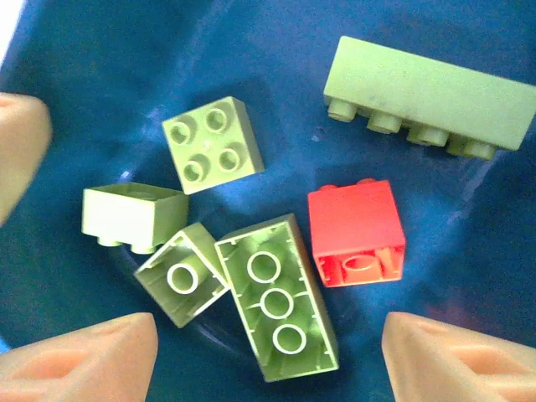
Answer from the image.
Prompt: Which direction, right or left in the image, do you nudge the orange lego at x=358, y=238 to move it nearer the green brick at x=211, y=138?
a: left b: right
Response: a

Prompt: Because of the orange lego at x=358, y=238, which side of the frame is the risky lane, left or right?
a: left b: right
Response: b

